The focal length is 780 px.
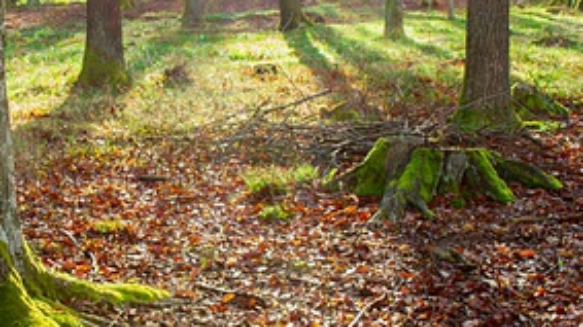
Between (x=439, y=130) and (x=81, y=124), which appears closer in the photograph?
(x=439, y=130)

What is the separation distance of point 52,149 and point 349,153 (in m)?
4.03

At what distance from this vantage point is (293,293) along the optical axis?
20.8ft

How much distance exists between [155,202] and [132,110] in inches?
187

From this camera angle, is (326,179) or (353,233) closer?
(353,233)

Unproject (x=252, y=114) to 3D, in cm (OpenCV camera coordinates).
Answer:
(-65, -79, 1262)

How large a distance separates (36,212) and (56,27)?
2215 cm

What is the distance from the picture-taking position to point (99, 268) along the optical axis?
21.5 feet

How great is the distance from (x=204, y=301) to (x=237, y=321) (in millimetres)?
442

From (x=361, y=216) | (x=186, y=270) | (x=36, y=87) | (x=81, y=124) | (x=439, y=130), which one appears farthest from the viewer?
(x=36, y=87)

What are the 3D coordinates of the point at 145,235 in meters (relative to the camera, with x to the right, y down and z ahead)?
(-1.46, 0.72, 7.57)

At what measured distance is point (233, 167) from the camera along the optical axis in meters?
10.2

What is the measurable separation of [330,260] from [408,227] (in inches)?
45.0

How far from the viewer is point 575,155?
33.8ft

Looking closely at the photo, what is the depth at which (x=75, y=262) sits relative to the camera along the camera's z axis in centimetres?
661

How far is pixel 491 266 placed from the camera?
692 centimetres

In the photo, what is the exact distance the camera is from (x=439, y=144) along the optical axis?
925 centimetres

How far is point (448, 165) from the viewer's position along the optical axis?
8820mm

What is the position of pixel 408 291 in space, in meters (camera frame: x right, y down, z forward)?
(0.94, 1.04, 6.39)

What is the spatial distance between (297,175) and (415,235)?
2211 millimetres

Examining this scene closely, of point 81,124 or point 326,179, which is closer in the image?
point 326,179

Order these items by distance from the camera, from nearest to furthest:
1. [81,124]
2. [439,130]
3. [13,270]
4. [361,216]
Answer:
[13,270] < [361,216] < [439,130] < [81,124]

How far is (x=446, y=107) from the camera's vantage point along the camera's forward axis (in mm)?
12090
